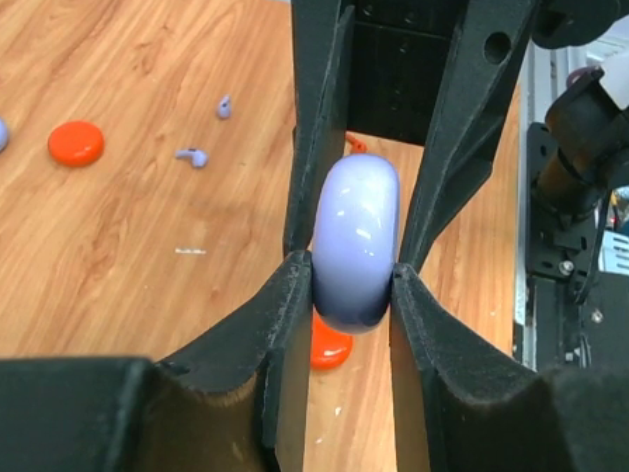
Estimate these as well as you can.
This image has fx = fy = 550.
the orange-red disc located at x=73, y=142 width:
5.0cm
